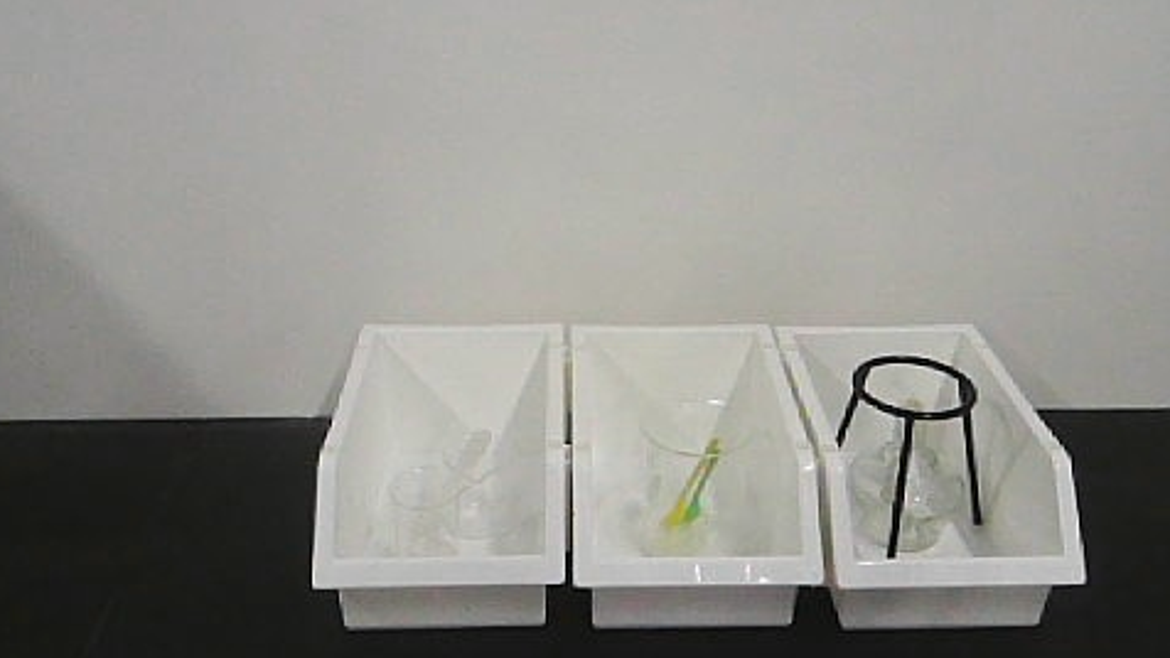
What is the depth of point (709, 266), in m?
0.973
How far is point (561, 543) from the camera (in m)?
0.750
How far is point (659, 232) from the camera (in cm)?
96.0
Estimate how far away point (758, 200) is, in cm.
94.7
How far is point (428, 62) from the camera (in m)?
0.900
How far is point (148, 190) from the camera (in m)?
0.938
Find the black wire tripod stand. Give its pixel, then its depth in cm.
(861, 398), 92.7 cm
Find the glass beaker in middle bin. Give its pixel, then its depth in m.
(684, 452), 0.938 m
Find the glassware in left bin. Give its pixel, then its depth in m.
(428, 509), 0.884 m
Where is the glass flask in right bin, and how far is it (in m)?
(932, 521), 0.864 m
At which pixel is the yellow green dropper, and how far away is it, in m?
(687, 511), 0.859 m
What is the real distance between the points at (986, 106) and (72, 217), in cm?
71.6
